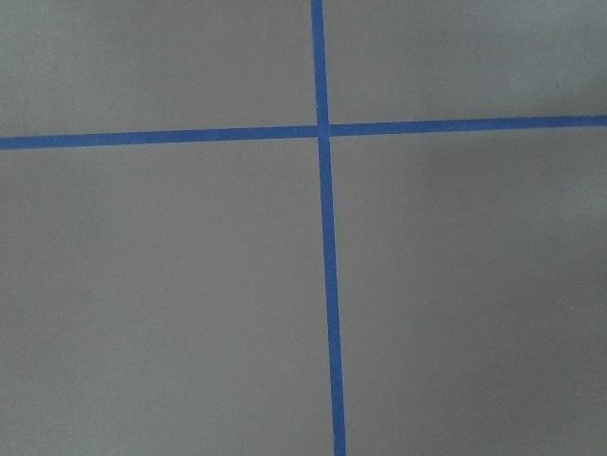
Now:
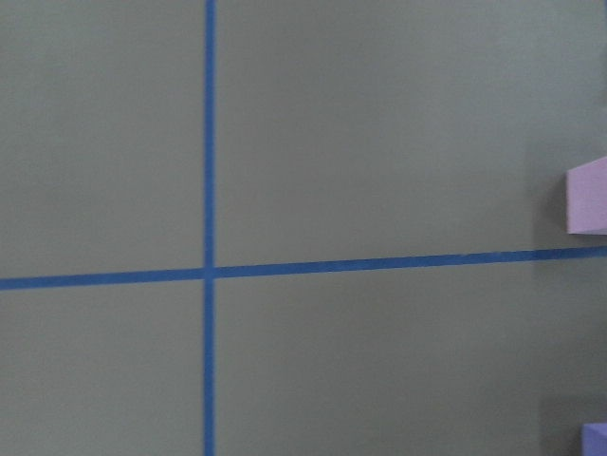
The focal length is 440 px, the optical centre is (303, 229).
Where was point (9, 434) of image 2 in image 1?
[271, 244]
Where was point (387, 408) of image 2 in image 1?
out of view
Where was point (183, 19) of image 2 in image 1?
out of view
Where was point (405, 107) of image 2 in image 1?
out of view
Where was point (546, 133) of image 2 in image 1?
out of view
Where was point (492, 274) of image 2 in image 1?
out of view
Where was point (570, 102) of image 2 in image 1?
out of view
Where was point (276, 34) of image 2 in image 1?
out of view
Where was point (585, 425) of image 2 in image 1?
out of view
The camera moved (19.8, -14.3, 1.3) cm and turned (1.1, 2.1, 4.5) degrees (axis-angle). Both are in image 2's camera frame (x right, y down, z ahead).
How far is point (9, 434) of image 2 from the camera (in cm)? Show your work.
In image 1: (271, 244)
Lens distortion: small
Without the rotation = (271, 244) rotated by (-1.1, -2.1, -4.5) degrees = (256, 256)
Disparity in x = 256 - 9 = 247 px
Pixels from centre = 256 - 303 = -47 px
Depth = (focal length * move right - pixels from centre * move ahead) / disparity = (440 * 19.8 - (-47) * 1.3) / 247 = (8712 - (-61.1)) / 247 = 8773.1 / 247 = 35.5 cm
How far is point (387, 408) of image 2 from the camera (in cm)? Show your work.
In image 1: out of view, so can't triangulate
Estimated depth ≈ 37.4 cm
